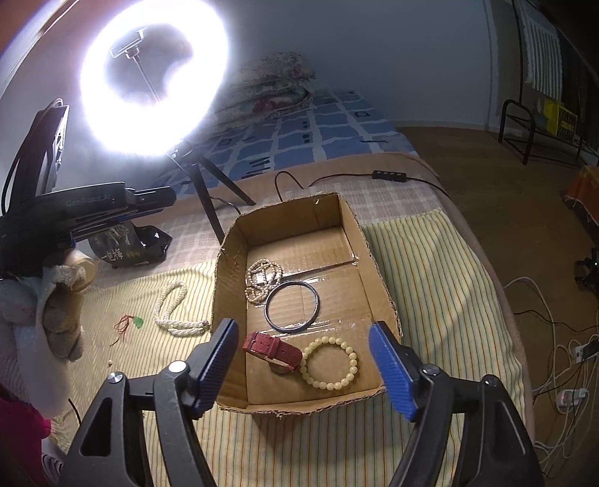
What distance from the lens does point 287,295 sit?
0.980 ft

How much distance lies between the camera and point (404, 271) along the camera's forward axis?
27.8cm

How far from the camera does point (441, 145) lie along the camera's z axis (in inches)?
44.14

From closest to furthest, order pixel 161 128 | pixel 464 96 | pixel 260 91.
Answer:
pixel 161 128
pixel 260 91
pixel 464 96

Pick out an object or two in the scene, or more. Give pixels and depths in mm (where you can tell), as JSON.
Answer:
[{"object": "thin pearl necklace", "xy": [262, 277]}, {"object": "red watch strap", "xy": [271, 350], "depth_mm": 195}, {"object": "pale bead bracelet", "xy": [329, 363]}, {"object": "thick white bead necklace", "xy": [180, 325]}, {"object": "floor", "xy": [561, 356]}, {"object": "open cardboard box", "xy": [377, 277], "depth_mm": 221}]

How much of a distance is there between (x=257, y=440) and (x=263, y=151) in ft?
2.48

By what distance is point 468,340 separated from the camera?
0.20m

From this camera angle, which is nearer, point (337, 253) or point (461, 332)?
point (461, 332)

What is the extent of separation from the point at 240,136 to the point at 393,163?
699 millimetres

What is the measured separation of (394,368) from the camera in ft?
0.26

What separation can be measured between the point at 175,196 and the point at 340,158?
428 mm

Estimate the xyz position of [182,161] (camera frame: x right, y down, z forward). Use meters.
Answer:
(-0.206, -0.173, 0.338)

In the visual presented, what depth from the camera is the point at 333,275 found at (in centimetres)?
30.1

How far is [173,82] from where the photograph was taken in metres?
0.22

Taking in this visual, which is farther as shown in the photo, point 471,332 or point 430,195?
point 430,195

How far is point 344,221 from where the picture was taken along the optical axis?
1.072ft

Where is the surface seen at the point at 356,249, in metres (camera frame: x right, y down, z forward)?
(0.072, -0.014, 0.294)

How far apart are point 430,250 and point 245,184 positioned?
0.43m
